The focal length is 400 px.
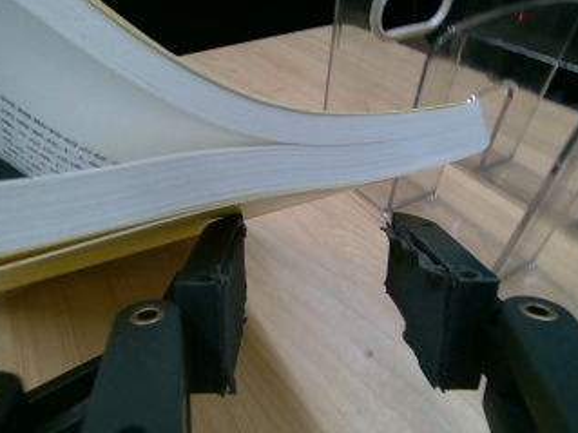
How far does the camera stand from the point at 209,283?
7.1 cm

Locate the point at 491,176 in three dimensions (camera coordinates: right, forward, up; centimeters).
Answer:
(16.3, 31.8, 3.2)

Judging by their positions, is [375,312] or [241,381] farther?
[375,312]

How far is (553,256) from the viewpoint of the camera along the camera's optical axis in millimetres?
254

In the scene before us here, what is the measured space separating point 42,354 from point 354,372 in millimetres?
159

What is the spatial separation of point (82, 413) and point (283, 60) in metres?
0.503

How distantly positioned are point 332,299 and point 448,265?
15.6cm

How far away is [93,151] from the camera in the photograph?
4.62 inches

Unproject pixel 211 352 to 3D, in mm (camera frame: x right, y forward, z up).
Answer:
(-15, 74, -26)

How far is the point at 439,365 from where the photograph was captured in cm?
7.7

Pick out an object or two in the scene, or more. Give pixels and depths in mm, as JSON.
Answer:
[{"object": "book", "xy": [173, 180], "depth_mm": 78}]

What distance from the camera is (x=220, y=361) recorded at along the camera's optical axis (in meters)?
0.074

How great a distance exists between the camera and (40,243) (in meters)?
0.081

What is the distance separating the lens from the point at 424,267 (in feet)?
0.267

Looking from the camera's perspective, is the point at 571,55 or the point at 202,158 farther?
the point at 571,55

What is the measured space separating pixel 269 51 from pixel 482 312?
1.696 ft

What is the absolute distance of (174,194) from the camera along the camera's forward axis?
0.078 m

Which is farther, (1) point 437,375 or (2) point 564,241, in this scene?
(2) point 564,241
